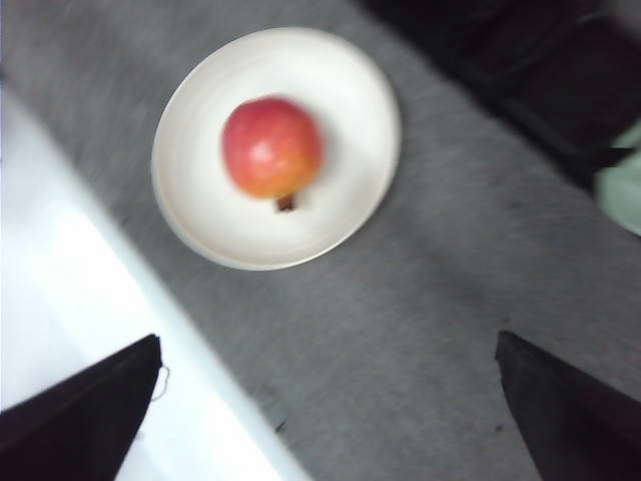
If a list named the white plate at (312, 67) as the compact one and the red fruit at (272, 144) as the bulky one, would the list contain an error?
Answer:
yes
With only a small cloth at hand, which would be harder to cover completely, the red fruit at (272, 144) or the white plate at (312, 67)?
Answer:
the white plate
